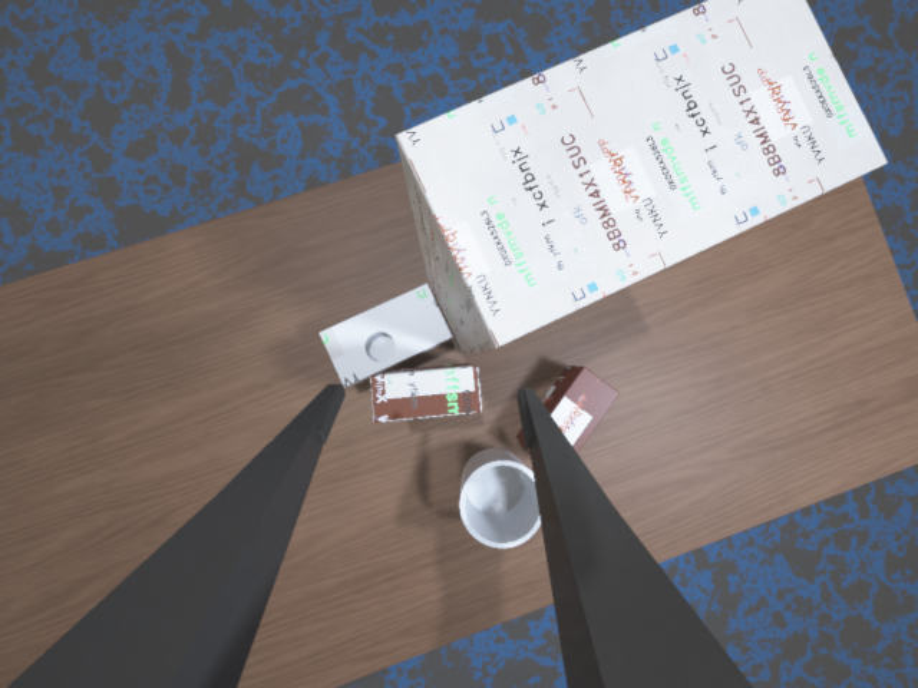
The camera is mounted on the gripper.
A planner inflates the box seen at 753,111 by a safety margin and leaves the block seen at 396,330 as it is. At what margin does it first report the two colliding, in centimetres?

About 0.5 centimeters

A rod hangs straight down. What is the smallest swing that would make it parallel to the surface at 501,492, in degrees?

About 90 degrees

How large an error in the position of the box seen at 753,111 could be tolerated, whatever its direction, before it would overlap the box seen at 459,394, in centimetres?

About 0.9 centimeters

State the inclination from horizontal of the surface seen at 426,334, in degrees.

About 0 degrees

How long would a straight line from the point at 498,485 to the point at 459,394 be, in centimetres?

About 18.1 centimeters

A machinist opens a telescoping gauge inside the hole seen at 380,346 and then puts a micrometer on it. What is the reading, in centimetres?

About 2.9 centimeters

